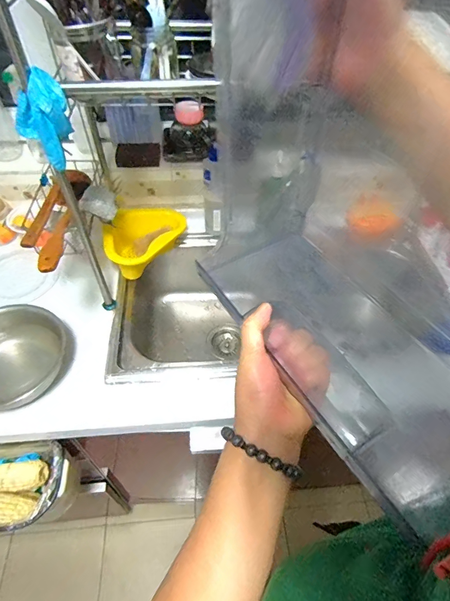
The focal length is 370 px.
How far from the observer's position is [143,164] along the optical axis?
88.4cm

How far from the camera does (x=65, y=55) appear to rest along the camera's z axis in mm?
469

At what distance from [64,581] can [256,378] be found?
129.7cm

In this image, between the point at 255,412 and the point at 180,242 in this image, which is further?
the point at 180,242

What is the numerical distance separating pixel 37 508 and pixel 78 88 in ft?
2.112

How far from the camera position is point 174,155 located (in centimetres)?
88.8

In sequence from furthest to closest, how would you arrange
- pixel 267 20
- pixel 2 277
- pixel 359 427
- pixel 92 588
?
1. pixel 92 588
2. pixel 2 277
3. pixel 359 427
4. pixel 267 20

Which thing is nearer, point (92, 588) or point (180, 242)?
point (180, 242)

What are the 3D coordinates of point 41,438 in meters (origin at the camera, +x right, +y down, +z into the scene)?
(-0.324, 0.244, 0.649)

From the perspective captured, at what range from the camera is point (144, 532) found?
3.918 ft

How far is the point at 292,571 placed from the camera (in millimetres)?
264

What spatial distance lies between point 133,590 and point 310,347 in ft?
3.903

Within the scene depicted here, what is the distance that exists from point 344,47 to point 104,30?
334 mm

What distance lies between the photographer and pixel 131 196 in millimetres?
946

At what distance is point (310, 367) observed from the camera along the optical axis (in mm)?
333

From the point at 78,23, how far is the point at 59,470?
680 millimetres

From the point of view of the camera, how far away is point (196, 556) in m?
0.279

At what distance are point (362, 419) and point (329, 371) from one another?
4.8 cm

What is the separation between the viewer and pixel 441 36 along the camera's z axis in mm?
573

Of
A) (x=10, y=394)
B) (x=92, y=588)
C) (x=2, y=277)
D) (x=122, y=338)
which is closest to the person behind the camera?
(x=10, y=394)

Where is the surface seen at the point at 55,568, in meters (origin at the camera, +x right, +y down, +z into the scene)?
(-0.549, 0.867, 1.189)

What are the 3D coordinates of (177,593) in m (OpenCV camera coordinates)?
(-0.035, 0.214, 0.268)

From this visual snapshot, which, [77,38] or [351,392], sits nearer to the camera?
[351,392]
